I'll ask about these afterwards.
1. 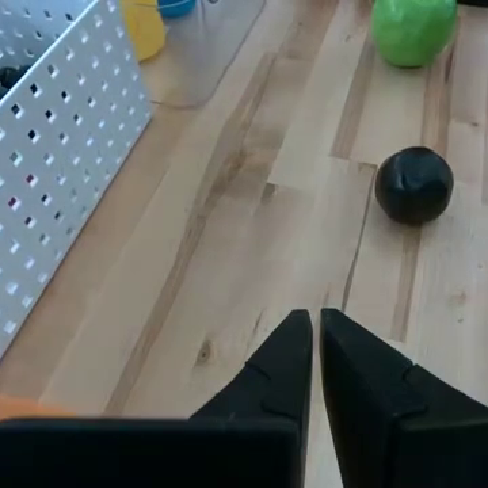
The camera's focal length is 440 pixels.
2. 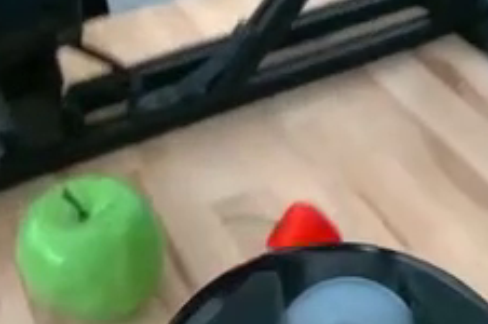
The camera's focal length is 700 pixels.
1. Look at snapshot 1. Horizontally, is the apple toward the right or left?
Right
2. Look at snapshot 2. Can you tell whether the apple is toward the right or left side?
Left
